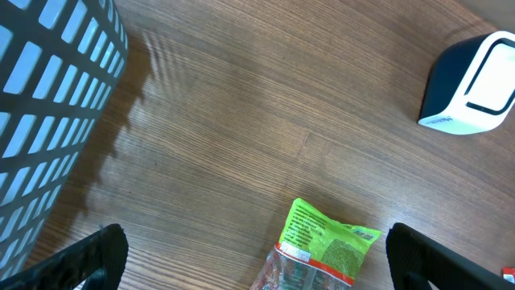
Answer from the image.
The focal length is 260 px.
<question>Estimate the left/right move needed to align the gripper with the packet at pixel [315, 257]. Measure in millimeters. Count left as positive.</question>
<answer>-75</answer>
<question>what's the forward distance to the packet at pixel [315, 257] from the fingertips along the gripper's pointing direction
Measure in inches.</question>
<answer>6.6</answer>
